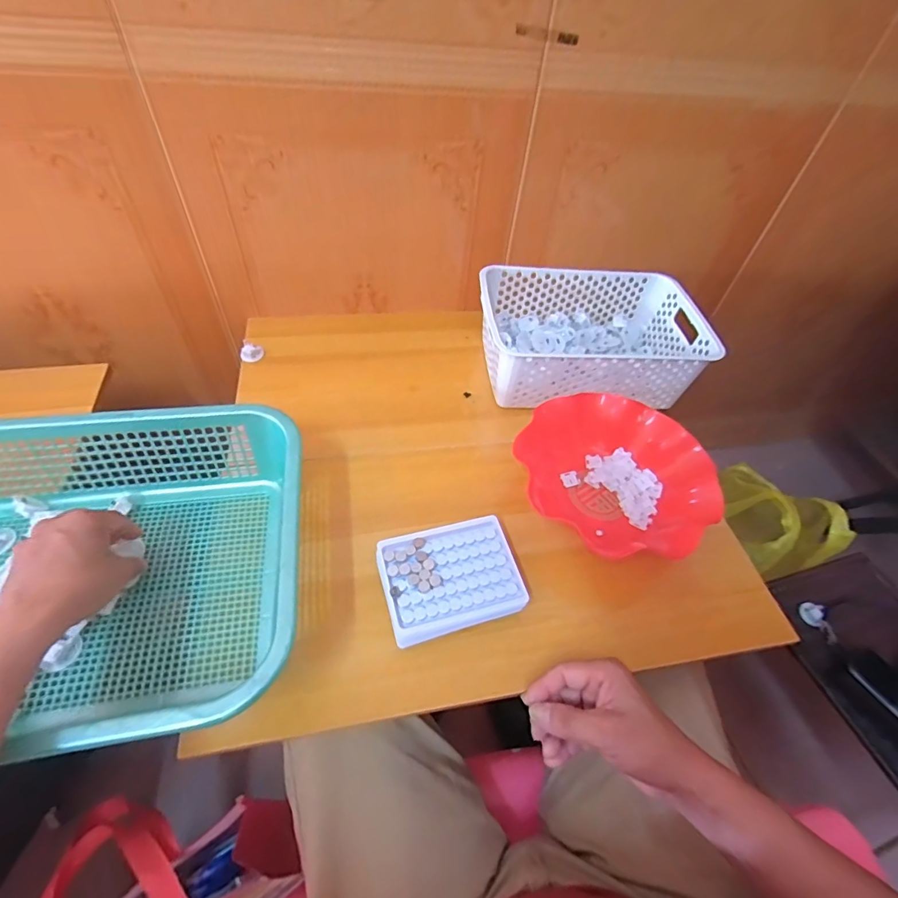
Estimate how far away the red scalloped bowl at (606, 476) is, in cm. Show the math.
Opposite edges: (526, 473), (718, 473)
Real span ≈ 23.1 cm
Span in pixels = 718 - 526 = 192 px
Focal length ≈ 460 px
Distance = focal length * real span / span in pixels = 460 * 23.1 / 192 = 55.3 cm
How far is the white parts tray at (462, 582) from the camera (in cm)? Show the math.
Opposite edges: (385, 597), (514, 556)
Real span ≈ 13.8 cm
Span in pixels = sqrt((514 - 385)^2 + (597 - 556)^2) = 135 px
Distance = focal length * real span / span in pixels = 460 * 13.8 / 135 = 47.0 cm
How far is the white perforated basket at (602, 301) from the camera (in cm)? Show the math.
Opposite edges: (483, 345), (725, 348)
Real span ≈ 35.9 cm
Span in pixels = sqrt((725 - 483)^2 + (348 - 345)^2) = 242 px
Distance = focal length * real span / span in pixels = 460 * 35.9 / 242 = 68.2 cm
